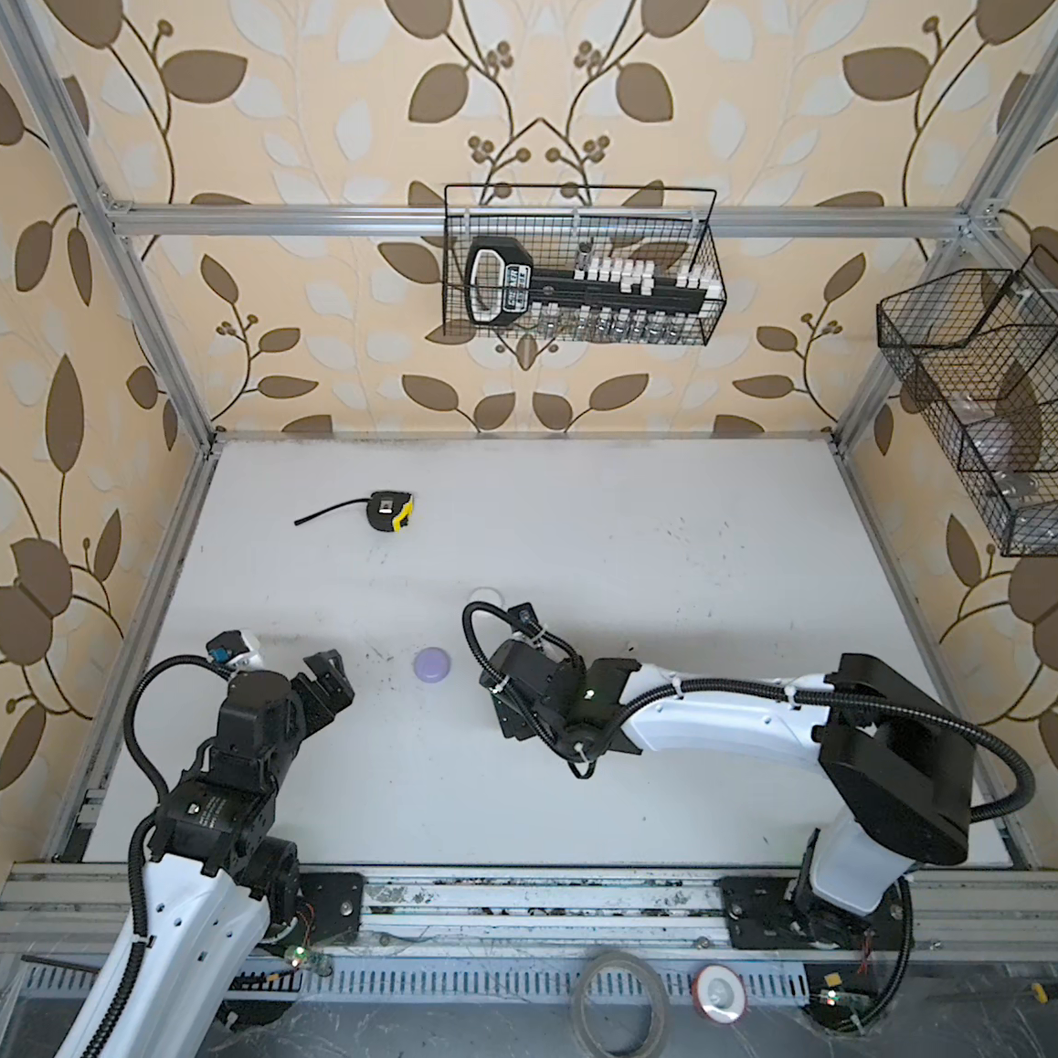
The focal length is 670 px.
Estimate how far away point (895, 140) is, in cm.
85.9
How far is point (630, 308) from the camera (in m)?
0.868
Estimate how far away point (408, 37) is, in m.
0.781
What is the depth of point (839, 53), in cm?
79.1
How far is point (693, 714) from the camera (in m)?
0.546
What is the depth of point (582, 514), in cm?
110.6
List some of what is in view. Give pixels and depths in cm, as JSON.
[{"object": "black yellow tape measure", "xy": [385, 511], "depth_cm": 108.0}, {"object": "grey tape roll", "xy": [588, 972], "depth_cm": 72.7}, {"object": "white round disc", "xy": [720, 993], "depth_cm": 70.0}]
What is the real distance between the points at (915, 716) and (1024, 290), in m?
0.654
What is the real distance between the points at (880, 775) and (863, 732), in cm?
7.3
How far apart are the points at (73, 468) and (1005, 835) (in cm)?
126.5
